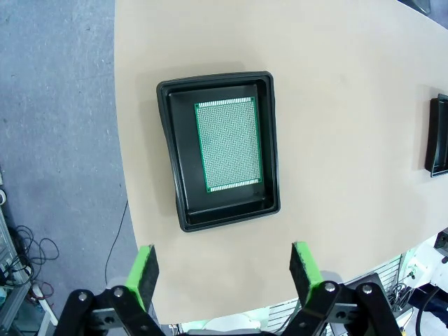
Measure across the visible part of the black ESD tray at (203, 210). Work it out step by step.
Actual size ~ 13.2 cm
Edges: (170, 157), (276, 142)
Apparent size = sqrt((276 - 170)**2 + (157 - 142)**2) = 107 px
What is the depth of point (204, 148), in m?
0.323
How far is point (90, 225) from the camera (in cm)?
118.8
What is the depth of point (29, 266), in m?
1.125
